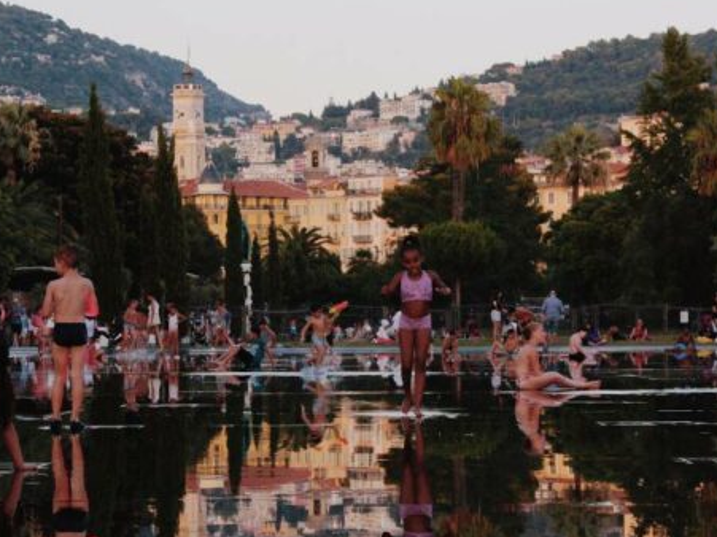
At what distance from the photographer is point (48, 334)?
1914 cm

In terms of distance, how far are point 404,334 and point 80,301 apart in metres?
2.98

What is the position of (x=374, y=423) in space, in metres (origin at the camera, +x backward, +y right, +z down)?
(-19.77, 0.14, 1.37)

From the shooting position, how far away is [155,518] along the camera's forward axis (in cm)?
1152

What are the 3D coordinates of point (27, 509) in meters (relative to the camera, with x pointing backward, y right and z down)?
(-11.88, -1.73, 1.26)

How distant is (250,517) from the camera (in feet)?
38.5

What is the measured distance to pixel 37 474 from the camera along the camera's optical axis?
554 inches

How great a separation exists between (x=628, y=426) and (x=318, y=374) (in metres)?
15.1

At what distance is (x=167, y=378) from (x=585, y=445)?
17031 millimetres

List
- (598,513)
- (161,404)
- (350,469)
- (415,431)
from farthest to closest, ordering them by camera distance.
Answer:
(161,404) → (415,431) → (350,469) → (598,513)

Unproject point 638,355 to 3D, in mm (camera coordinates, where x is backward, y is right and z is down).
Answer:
(-49441, 6201, 1924)

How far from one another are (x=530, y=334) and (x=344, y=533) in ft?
52.8

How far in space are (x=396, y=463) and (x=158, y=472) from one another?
5.55ft

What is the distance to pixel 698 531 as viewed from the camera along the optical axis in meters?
10.7

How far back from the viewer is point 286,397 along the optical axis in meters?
25.7

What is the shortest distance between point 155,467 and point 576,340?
21.0 m

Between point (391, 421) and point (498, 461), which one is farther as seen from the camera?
point (391, 421)

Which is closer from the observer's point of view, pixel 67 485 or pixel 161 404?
pixel 67 485

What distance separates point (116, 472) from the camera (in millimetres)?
14332

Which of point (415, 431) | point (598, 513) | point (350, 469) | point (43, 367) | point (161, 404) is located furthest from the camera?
point (43, 367)

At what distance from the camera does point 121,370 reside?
124ft

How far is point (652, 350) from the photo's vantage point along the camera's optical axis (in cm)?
5542
